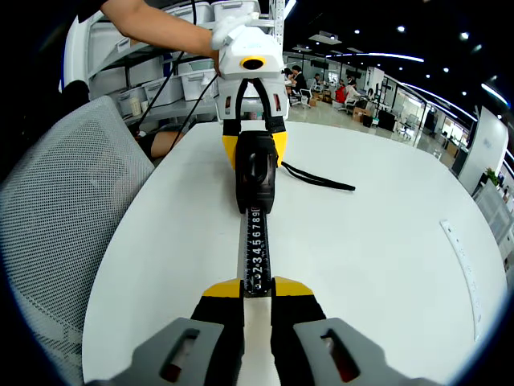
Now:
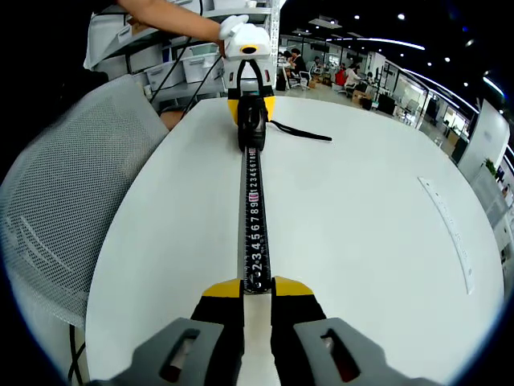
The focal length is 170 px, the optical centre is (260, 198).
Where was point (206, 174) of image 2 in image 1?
[196, 249]
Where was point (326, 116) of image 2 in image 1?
[341, 148]
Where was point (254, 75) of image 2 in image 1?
[255, 94]
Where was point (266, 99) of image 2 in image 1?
[275, 136]
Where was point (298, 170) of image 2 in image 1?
[319, 242]
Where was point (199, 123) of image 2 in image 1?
[191, 159]
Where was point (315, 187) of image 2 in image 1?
[341, 270]
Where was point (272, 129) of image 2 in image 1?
[282, 171]
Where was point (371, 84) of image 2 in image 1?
[371, 100]
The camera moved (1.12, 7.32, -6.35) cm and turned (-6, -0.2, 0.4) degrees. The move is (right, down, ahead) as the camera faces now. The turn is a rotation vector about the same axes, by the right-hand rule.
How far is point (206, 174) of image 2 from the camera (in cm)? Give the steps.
Same point in image 1: (196, 249)
Lens distortion: too large to triangulate
Depth ≈ 23.7 cm
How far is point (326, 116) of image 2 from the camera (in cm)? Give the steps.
Same point in image 1: (341, 148)
Lens distortion: too large to triangulate
Depth ≈ 42.7 cm
